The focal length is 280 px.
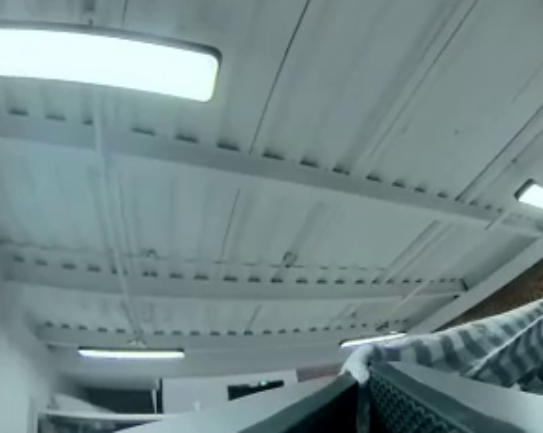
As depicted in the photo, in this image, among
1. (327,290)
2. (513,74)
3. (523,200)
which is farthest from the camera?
(327,290)

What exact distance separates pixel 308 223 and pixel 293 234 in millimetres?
169

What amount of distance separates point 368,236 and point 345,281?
2.696ft

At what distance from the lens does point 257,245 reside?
2343 mm

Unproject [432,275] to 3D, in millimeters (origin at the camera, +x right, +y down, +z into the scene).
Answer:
(1915, 731, 2994)

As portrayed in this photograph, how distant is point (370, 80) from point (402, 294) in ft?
8.94

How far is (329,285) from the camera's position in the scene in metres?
2.98

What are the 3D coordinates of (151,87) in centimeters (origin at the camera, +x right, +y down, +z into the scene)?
(-40.4, -41.5, 90.0)

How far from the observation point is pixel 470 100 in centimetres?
138.8

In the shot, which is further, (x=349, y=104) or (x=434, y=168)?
(x=434, y=168)

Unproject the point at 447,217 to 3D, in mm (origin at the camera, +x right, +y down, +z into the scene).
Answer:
(1379, 1, 1948)

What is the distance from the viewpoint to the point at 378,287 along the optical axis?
312.6 centimetres

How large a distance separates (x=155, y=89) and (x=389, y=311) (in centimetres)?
424.4

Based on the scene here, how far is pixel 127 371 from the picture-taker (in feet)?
11.81

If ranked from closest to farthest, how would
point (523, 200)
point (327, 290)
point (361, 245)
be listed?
1. point (523, 200)
2. point (361, 245)
3. point (327, 290)

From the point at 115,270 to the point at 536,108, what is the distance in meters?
3.60

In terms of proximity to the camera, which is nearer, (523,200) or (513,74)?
(513,74)

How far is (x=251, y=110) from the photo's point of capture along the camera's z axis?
1459mm

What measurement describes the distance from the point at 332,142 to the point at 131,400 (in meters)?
5.67

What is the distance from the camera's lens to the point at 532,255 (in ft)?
8.15

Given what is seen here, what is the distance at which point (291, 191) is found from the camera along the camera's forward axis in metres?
1.64

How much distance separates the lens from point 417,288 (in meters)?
3.08

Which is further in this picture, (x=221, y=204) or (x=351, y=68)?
(x=221, y=204)
